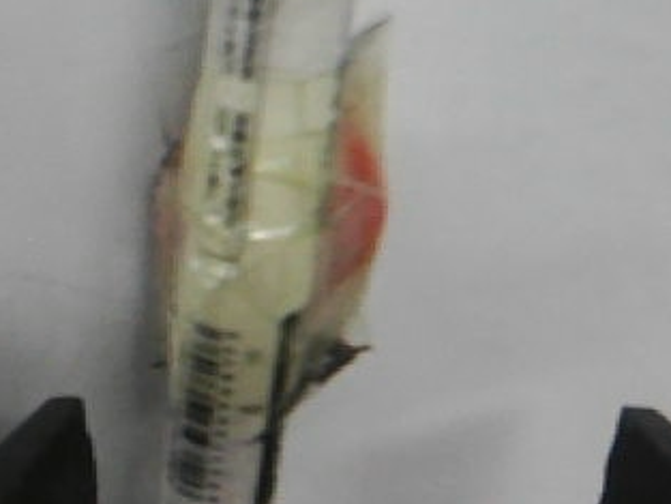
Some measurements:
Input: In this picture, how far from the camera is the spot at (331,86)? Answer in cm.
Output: 11.9
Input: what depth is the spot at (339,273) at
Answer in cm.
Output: 13.6
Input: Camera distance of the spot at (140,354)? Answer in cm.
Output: 14.9
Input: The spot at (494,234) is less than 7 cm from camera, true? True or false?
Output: false
